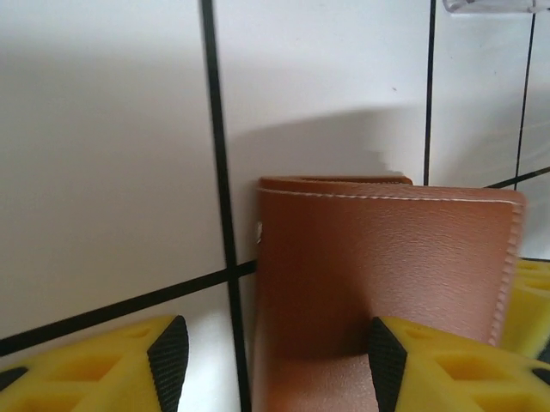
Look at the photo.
> Tell me how far into the scene point (x=112, y=287) sits, measured from the camera.
a: 2.6 cm
b: 4.6 cm
c: 8.2 cm
d: 14.5 cm
c
> I'd like the distance from the camera to point (x=55, y=318).
a: 7.6 cm
b: 14.9 cm
a
> What's the distance between point (x=55, y=318) and point (x=246, y=158)?
a: 6.1 cm
b: 12.7 cm
a
> At what distance from the camera does point (x=160, y=59) appear?
a: 12.7 cm
b: 8.0 cm
b
> Give me the depth of point (x=289, y=216).
a: 9.0 cm
b: 4.9 cm
a
